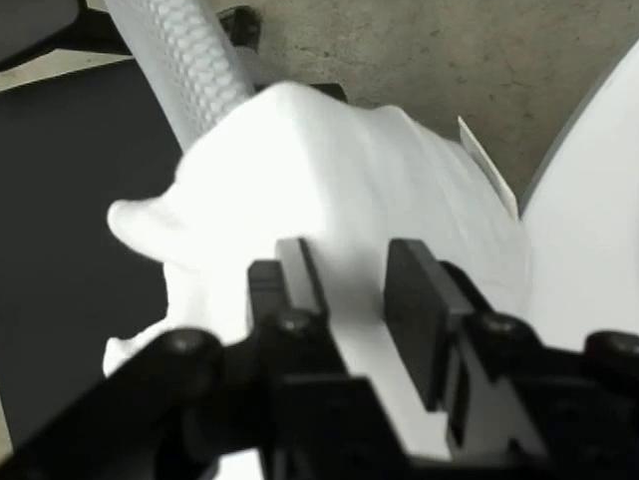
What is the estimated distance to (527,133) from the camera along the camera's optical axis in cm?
116.2

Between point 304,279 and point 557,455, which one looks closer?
point 557,455

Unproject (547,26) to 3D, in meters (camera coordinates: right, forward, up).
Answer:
(0.334, 1.135, 0.319)

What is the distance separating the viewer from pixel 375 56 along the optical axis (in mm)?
1175

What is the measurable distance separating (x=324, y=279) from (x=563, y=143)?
0.32 metres

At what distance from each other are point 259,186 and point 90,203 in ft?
2.31

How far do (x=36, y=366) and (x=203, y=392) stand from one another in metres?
0.84

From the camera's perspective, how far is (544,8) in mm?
1133

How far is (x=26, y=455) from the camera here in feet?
0.30

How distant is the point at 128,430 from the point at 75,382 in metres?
0.82

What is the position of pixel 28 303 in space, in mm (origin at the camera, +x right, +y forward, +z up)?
(-356, 859, -79)

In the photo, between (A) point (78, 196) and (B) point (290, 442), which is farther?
(A) point (78, 196)

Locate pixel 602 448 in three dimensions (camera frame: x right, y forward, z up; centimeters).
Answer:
(3.5, 9.9, -2.6)

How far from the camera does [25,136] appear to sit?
0.83 m

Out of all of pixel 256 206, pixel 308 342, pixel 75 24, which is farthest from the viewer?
pixel 75 24

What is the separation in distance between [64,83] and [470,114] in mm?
634

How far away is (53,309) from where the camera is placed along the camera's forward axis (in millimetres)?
855

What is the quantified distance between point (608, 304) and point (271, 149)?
341mm

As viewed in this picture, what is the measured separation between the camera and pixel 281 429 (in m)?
0.10

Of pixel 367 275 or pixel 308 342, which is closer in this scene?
pixel 308 342

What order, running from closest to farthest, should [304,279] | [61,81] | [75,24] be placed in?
[304,279] → [75,24] → [61,81]

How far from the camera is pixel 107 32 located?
79.6cm

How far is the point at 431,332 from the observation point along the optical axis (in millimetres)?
142
